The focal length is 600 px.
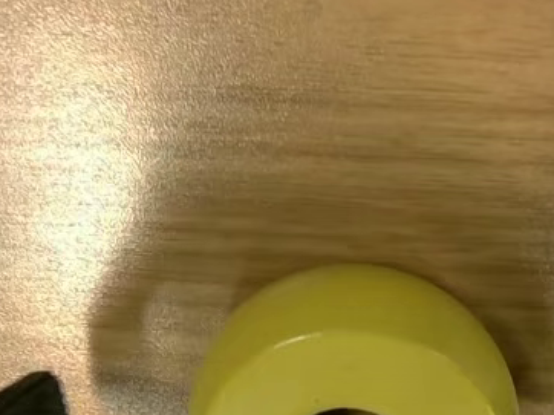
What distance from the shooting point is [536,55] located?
8.3cm

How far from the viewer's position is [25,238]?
0.333 feet

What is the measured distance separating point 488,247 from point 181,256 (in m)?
0.050

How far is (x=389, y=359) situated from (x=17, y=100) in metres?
0.068

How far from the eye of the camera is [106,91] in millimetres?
92

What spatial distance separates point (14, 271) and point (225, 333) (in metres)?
0.040

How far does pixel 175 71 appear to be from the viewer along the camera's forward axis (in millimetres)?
90

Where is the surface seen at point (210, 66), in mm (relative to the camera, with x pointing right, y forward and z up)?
(-10, 89, 21)

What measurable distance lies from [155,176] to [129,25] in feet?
0.077

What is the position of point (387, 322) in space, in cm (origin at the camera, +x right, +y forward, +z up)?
(1.5, 7.9, -1.5)

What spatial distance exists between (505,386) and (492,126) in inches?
1.50

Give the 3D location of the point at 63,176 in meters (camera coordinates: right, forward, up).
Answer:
(-0.034, 0.097, 0.005)

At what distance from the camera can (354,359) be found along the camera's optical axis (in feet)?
0.258

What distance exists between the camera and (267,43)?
0.284 feet

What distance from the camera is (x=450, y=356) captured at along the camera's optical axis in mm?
79

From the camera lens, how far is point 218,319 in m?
0.102

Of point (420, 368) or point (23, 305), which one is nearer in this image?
point (420, 368)

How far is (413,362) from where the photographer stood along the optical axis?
0.078 meters

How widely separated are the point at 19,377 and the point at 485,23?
9.9 centimetres

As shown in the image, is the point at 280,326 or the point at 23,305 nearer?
the point at 280,326
